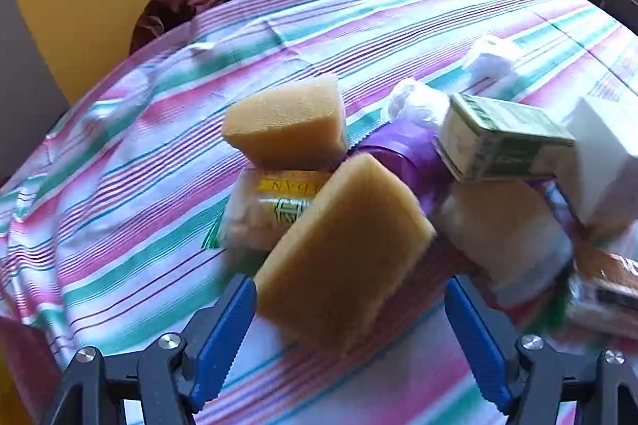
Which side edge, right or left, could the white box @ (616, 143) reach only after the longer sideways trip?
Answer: left
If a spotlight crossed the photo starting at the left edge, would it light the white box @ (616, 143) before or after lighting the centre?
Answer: after
